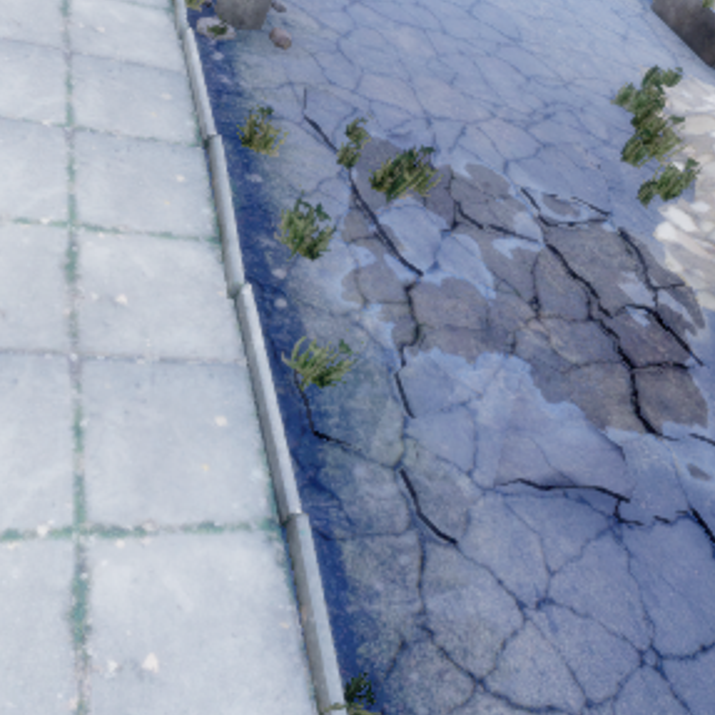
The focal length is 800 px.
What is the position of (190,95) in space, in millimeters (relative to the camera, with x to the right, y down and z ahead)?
(-1366, -2152, 6154)

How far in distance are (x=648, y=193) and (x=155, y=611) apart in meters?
6.25

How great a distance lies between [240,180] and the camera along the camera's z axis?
5.75 meters

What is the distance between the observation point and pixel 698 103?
1048 centimetres

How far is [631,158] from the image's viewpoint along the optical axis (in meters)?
8.56

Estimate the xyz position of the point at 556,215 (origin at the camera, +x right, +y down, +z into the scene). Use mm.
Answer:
(1754, -1320, 7229)

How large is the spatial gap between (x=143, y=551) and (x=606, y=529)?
2.81 m

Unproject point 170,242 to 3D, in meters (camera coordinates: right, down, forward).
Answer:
(-1.23, -0.77, 5.07)

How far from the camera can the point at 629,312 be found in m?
6.78

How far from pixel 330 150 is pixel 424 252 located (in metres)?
1.25

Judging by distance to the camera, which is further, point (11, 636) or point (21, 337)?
point (21, 337)

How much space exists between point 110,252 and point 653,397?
3979 millimetres

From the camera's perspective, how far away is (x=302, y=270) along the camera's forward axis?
544cm

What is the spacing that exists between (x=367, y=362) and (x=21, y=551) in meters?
2.34

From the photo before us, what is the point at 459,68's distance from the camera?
8487 mm

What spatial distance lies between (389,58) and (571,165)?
6.97 ft

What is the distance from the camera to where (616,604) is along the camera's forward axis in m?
4.87

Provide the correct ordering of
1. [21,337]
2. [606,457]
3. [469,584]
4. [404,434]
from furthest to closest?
[606,457] > [404,434] > [469,584] > [21,337]

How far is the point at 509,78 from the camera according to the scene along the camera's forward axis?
347 inches

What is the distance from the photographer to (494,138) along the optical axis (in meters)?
7.78

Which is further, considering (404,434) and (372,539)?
(404,434)

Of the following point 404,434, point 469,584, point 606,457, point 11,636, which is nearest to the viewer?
point 11,636

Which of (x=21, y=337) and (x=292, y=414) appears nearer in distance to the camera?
(x=21, y=337)
